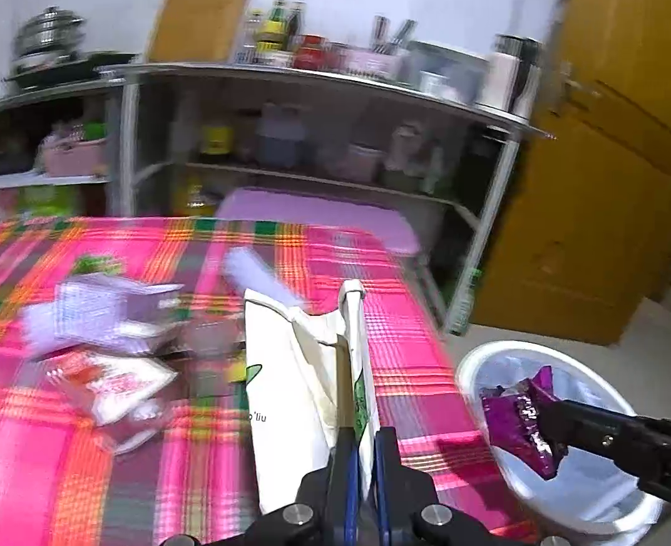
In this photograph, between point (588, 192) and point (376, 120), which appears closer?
point (588, 192)

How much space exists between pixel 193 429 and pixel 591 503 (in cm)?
38.4

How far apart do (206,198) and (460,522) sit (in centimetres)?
134.5

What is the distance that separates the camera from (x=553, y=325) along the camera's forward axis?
4.360ft

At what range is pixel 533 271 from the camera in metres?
1.223

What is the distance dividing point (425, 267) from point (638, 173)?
3.072 ft

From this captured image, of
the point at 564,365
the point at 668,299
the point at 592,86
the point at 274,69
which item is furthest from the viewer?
the point at 668,299

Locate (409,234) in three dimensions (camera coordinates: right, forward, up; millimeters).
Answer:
(206, 1079, 111)

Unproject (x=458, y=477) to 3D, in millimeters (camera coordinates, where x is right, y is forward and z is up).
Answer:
(75, 204, -124)

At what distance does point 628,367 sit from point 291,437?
69.23 inches

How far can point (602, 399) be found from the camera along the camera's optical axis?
1.159 ft

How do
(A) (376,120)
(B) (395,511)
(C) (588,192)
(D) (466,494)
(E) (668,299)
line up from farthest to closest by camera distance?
(E) (668,299) → (A) (376,120) → (C) (588,192) → (D) (466,494) → (B) (395,511)

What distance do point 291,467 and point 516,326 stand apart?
1395 mm

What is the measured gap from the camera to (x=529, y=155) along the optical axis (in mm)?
1038

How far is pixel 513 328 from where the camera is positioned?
4.368 feet

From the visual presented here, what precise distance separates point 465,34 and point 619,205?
830 mm

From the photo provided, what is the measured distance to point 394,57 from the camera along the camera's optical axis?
45.99 inches

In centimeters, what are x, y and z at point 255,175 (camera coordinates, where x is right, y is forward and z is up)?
(-27.3, 126.3, 33.6)

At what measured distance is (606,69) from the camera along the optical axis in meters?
0.878

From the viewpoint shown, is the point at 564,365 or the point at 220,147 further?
the point at 220,147

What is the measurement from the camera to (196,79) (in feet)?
3.555

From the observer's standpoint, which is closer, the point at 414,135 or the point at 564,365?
the point at 564,365

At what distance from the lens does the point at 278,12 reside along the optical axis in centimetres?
107.5
